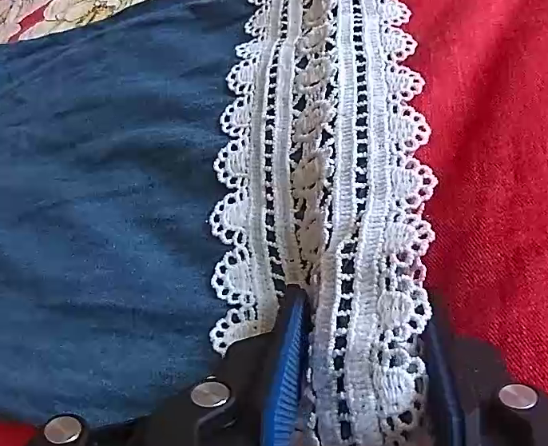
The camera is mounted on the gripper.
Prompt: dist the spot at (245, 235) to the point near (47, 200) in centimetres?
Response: 10.0

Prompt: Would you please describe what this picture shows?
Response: A gripper with black and blue fingers is at a white scalloped lace trim that lies between dark blue fabric and red fabric, with a bit of floral-patterned cloth in the top left corner.

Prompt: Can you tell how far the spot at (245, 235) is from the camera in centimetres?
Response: 14.4

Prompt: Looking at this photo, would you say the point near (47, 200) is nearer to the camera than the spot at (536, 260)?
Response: No

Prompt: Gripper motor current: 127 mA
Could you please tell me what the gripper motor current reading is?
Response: 127 mA

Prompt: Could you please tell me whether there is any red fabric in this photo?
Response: Yes, there is red fabric in the photo.

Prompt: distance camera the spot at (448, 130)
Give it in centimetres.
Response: 13.9

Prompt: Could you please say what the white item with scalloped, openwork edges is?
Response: Lace trim

